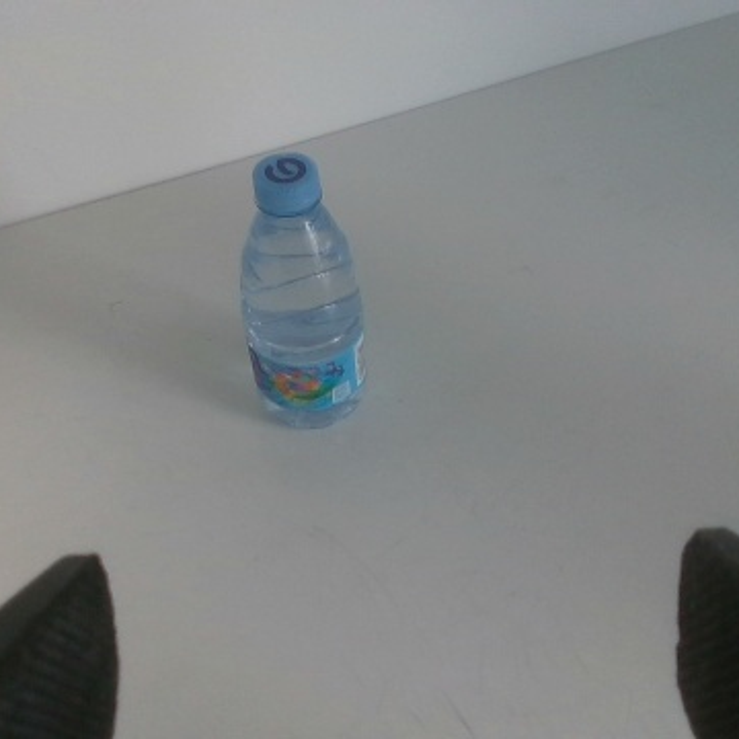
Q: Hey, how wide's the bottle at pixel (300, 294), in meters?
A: 0.059 meters
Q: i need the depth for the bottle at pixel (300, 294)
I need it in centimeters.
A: 45.9 centimeters
